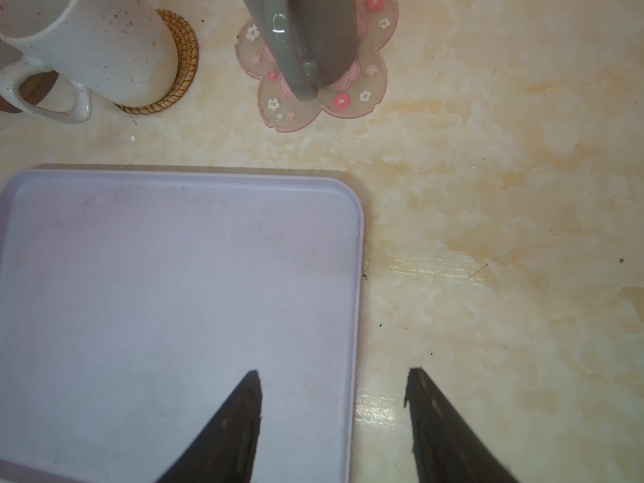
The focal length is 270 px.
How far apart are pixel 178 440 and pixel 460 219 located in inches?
11.49

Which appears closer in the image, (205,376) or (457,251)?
(457,251)

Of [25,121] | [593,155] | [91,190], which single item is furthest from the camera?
[25,121]

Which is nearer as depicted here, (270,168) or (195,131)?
(270,168)

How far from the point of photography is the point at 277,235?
0.782ft

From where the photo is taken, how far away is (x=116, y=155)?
0.286 m

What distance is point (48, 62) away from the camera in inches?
8.05

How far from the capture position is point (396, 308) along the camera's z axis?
0.215 metres

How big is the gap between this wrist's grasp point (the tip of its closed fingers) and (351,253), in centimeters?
13.4

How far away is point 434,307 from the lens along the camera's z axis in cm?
20.9

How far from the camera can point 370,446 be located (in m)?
0.212

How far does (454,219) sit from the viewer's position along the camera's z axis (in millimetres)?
210

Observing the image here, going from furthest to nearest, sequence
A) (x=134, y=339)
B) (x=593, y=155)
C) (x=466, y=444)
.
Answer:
(x=134, y=339) > (x=593, y=155) > (x=466, y=444)

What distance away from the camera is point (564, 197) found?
7.65 inches

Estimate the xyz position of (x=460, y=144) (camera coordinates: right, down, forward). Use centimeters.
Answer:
(11.3, -7.4, 21.3)

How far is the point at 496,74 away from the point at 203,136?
0.266 meters

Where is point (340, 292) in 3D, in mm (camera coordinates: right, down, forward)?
(16, 38, 222)

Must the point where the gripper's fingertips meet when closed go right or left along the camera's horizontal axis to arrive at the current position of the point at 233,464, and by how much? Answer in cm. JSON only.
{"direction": "left", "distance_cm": 2.7}

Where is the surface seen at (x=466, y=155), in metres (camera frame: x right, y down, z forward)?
(0.117, -0.066, 0.212)

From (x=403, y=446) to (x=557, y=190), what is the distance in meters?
0.215

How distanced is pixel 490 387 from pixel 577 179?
15.9 centimetres

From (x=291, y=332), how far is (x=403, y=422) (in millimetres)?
107

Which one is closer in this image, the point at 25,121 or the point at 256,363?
the point at 256,363

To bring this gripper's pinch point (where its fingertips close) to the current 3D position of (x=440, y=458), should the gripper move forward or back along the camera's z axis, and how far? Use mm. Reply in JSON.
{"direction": "back", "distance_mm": 26}

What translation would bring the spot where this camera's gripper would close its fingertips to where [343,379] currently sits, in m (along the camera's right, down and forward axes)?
(0.014, 0.055, 0.121)

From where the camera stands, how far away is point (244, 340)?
0.238 metres

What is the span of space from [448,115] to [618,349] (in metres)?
0.200
